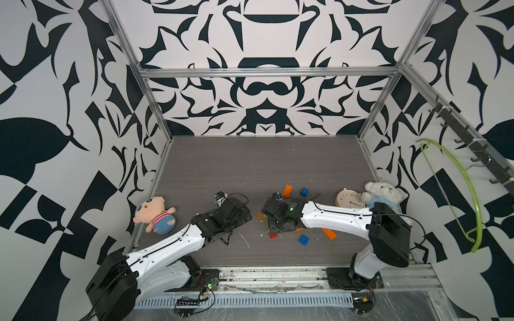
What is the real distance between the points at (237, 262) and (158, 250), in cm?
40.8
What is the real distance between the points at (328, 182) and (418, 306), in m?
0.546
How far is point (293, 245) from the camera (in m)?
0.838
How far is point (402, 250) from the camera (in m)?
0.448
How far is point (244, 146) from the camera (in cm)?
123.9
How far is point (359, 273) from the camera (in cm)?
63.4
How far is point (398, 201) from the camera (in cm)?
90.4
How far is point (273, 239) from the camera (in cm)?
85.1
